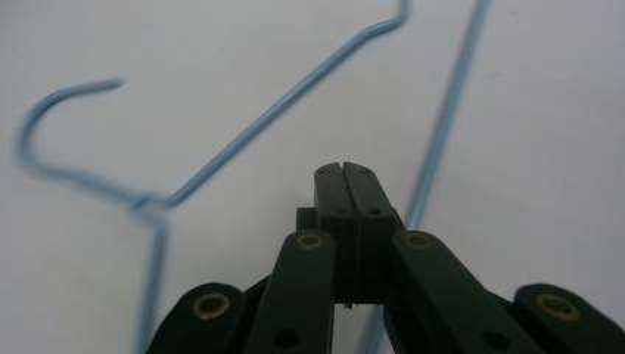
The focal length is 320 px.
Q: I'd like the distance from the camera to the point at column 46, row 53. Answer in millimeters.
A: 184 mm or so.
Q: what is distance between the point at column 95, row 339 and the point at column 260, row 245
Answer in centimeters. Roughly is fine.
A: approx 8 cm
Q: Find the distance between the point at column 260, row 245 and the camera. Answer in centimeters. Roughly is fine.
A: It's 13 cm away.
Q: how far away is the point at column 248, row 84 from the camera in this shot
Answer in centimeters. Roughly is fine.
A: Roughly 16 cm.
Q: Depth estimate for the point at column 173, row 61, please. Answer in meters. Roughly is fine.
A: Maybe 0.17 m.
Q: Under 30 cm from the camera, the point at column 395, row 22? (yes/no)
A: Yes.
